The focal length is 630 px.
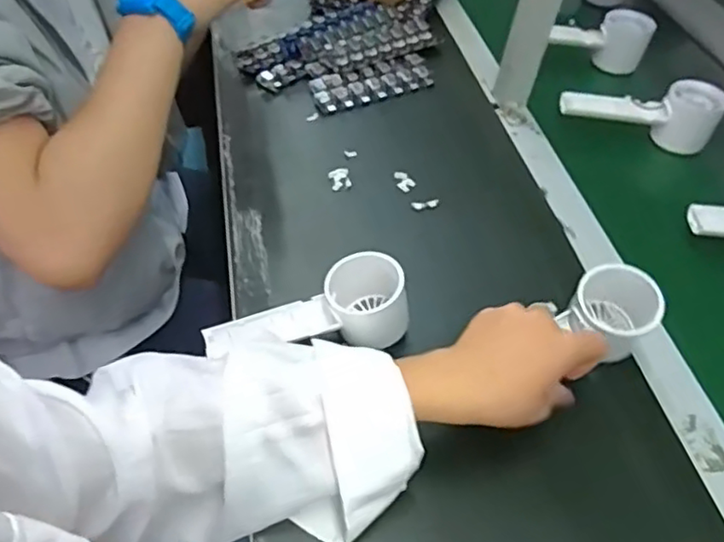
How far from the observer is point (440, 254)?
1.886ft

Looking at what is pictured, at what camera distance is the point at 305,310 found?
486 millimetres

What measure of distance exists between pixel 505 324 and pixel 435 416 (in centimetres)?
7.7

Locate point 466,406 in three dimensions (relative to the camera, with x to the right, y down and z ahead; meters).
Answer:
(0.064, 0.083, 0.388)

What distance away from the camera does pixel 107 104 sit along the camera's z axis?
45.6 centimetres

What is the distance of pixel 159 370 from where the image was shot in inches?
15.34

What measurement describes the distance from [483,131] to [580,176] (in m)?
0.15

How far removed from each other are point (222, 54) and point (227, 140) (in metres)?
0.18

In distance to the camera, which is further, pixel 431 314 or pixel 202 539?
pixel 431 314

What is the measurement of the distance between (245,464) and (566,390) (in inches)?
8.93

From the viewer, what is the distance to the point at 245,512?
37.5 cm

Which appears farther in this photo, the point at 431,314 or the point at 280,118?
the point at 280,118

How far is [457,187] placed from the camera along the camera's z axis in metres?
0.62

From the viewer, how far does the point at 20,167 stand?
44.0 centimetres

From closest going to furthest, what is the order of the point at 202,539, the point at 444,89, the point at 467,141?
the point at 202,539 → the point at 467,141 → the point at 444,89

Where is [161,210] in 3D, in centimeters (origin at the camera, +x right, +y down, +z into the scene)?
(-22.5, -6.8, 70.1)

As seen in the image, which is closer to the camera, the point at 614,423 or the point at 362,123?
the point at 614,423

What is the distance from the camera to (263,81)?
0.73 meters

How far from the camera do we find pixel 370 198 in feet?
2.00

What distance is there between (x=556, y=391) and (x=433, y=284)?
159 mm

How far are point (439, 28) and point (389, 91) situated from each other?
152 mm

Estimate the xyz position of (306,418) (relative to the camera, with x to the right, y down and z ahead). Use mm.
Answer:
(-33, 89, 373)

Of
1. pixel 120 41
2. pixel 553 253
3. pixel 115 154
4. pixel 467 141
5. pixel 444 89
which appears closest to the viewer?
pixel 115 154
